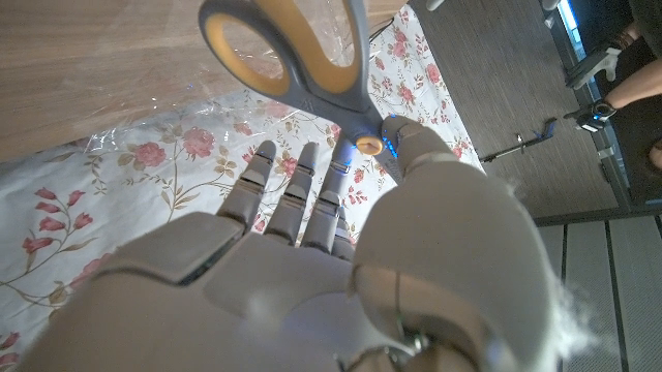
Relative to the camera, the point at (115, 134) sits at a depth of 40.1 centimetres.
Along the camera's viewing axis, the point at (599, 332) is 107.4 centimetres out.
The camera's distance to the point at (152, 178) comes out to 42.6 centimetres.
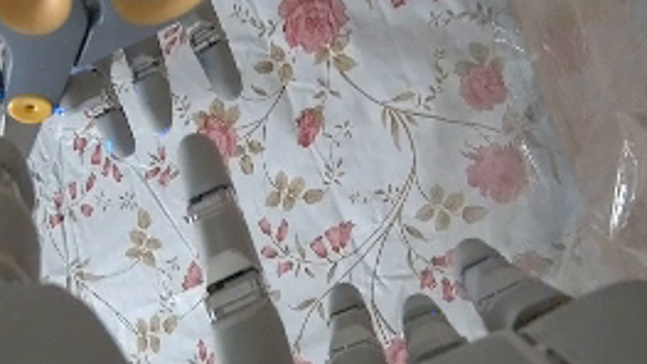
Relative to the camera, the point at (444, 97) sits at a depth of 64.0 centimetres.
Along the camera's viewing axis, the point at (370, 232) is 63.3 centimetres out.
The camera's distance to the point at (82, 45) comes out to 20.7 centimetres.
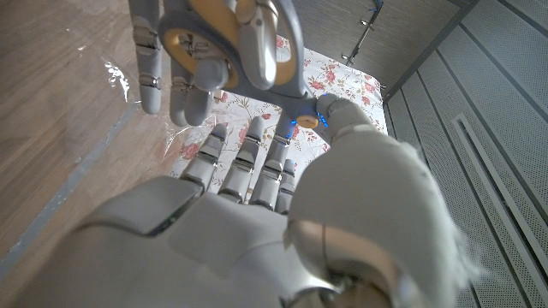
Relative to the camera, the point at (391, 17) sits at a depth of 157.8 centimetres.
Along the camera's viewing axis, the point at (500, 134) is 107.3 centimetres out.
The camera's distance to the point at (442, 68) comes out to 154.4 centimetres.
